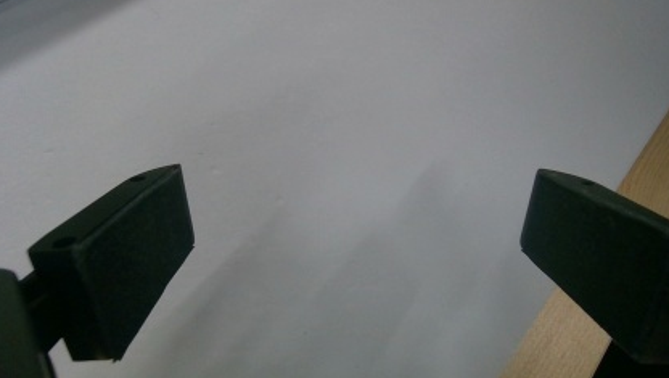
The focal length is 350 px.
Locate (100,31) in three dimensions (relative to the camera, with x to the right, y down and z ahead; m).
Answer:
(-0.112, -0.075, 0.165)

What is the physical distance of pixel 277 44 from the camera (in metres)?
0.169

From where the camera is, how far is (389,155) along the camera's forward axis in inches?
5.75

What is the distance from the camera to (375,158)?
145 millimetres

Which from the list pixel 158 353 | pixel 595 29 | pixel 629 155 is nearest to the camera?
pixel 158 353

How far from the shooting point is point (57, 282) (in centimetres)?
5.8

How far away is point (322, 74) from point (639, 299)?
0.138 m

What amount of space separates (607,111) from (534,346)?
0.120 meters

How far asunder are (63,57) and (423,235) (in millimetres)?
177

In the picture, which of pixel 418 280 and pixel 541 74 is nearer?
pixel 418 280

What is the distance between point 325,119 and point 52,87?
119 millimetres

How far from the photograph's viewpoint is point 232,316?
0.115 meters

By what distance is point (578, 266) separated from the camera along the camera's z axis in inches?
2.96

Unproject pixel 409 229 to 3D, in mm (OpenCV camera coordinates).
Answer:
(28, 15, 132)

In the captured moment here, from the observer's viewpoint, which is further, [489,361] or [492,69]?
[492,69]

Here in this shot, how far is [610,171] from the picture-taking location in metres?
0.151

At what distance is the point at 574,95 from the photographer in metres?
0.168

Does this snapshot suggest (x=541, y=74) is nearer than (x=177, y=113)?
No

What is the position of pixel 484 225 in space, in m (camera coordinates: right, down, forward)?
(0.058, 0.014, 0.135)

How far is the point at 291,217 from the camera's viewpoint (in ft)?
0.431

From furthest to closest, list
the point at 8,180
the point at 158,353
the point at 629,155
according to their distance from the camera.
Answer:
the point at 629,155
the point at 8,180
the point at 158,353

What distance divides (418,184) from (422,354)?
0.063 metres

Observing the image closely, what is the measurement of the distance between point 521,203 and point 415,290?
2.30 inches
